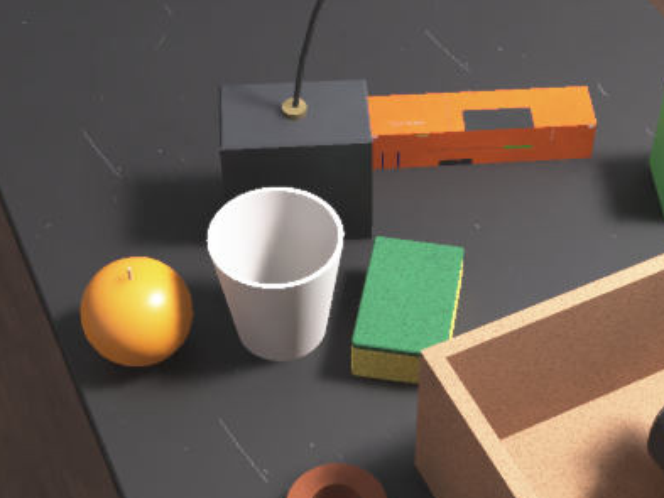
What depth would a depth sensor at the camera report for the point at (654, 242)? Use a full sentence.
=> The point at (654, 242) appears at a camera distance of 101.9 centimeters.
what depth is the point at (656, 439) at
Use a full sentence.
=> The camera sees the point at (656, 439) at a depth of 82.4 centimeters.
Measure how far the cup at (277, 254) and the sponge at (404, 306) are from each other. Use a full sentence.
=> In the real scene, the cup at (277, 254) and the sponge at (404, 306) are separated by 9.7 centimeters, point to point.
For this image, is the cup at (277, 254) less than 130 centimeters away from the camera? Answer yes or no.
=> yes
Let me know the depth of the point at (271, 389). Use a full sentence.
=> Relative to the camera, the point at (271, 389) sits at a depth of 93.8 centimeters.
